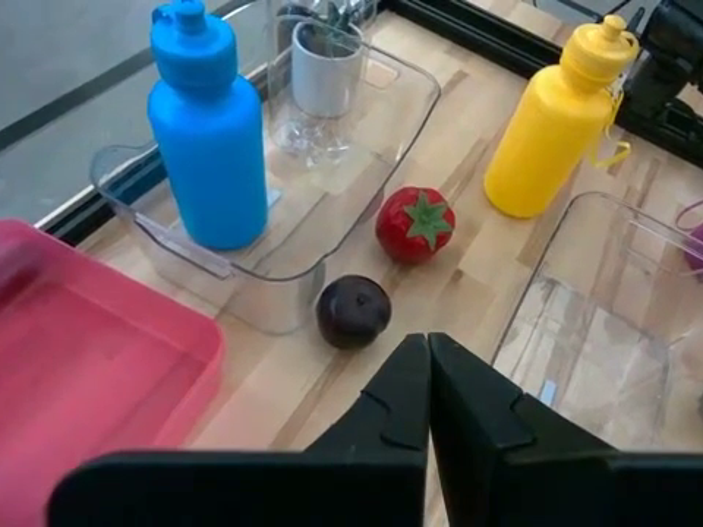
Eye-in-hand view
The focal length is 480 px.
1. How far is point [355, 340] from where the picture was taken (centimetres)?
The camera is 34.8 centimetres from point [355, 340].
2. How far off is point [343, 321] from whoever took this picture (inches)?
The depth is 13.5 inches.
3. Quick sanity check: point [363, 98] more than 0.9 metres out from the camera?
nope
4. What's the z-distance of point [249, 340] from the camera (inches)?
That's 14.9 inches.
